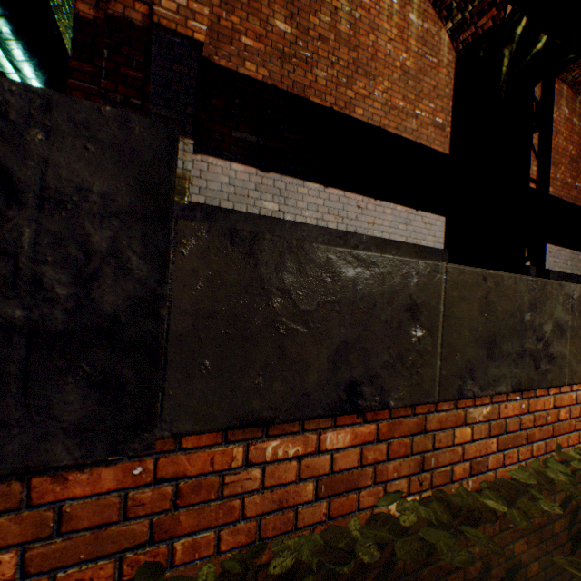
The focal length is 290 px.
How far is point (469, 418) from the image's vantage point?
5.36ft

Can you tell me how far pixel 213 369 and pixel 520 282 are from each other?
1801 mm

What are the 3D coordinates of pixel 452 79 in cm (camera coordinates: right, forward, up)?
(269, 483, 351)

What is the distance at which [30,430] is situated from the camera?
2.46 ft

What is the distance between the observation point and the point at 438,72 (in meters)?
4.69

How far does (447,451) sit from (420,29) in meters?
5.86

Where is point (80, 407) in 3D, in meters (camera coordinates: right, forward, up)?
(-0.58, 0.80, -0.32)

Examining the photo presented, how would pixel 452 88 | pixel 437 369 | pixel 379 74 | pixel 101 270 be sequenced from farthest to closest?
pixel 452 88
pixel 379 74
pixel 437 369
pixel 101 270

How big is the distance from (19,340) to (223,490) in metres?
0.81

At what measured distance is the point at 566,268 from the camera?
647 cm

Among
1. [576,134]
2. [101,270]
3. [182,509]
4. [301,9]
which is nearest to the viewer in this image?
[101,270]

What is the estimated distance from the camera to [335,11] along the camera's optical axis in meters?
3.86

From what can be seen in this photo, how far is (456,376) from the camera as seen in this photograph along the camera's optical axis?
1.48 meters

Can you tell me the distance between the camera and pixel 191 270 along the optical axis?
94cm

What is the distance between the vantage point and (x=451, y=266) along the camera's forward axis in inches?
57.4

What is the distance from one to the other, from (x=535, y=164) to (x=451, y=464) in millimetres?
6894

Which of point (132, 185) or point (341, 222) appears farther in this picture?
point (341, 222)

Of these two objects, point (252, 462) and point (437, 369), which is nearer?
point (252, 462)

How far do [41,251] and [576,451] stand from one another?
3.31m

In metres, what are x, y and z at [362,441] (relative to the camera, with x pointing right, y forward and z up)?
(0.33, 1.32, -0.69)

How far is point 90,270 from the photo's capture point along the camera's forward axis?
0.80 meters

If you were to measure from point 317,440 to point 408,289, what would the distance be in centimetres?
78
